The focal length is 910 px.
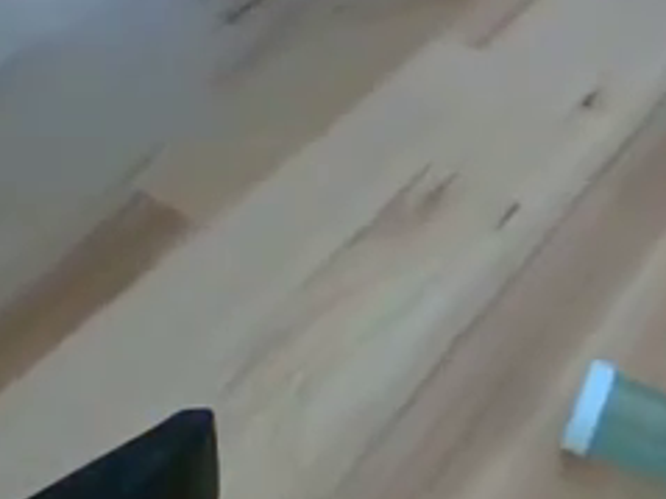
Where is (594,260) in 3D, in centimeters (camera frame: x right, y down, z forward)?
(9.1, 0.4, 30.8)

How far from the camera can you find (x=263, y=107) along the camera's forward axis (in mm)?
365

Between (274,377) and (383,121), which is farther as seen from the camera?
(383,121)

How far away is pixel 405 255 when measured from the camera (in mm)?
311

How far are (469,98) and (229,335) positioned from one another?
14.9 cm

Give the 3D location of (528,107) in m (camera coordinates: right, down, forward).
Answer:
(0.079, -0.057, 0.364)

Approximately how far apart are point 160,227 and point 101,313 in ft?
0.135

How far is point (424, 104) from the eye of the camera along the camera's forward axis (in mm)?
366

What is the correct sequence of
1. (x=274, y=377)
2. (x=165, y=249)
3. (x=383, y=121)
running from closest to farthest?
(x=274, y=377)
(x=165, y=249)
(x=383, y=121)

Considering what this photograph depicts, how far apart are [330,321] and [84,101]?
149mm

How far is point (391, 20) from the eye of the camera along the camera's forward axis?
0.406 meters

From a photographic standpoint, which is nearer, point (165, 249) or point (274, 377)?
point (274, 377)

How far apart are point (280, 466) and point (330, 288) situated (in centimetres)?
6.8

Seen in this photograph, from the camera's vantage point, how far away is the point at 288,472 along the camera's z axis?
255mm

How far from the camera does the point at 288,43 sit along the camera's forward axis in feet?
1.294

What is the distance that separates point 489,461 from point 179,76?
20.9 cm

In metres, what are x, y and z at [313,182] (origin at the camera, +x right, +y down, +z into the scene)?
(-0.007, -0.024, 0.336)

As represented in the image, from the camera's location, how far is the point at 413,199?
330 millimetres

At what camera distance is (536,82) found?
37.5 centimetres

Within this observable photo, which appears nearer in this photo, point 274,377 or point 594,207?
point 274,377

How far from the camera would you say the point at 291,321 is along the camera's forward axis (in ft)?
0.959

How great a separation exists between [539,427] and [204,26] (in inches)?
9.28

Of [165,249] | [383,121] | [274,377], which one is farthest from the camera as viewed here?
[383,121]
